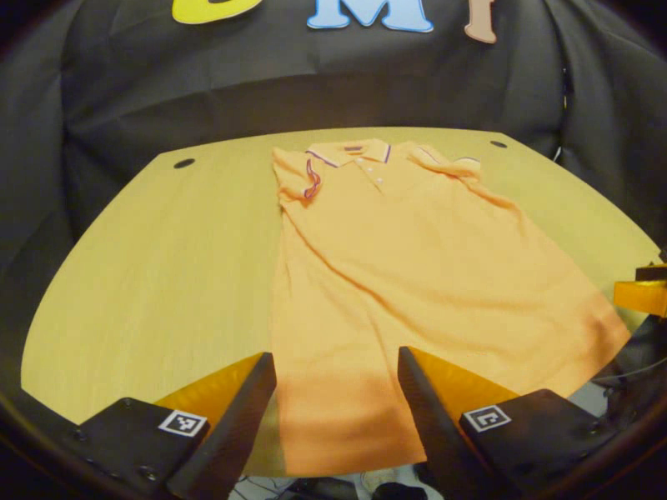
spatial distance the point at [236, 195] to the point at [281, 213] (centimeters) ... 11.0
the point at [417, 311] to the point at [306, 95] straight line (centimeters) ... 70.8
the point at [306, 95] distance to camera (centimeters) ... 63.7
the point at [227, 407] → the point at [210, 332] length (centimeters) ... 16.2
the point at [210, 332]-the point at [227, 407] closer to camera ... point at [227, 407]
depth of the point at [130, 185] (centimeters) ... 49.4
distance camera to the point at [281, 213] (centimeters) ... 37.2
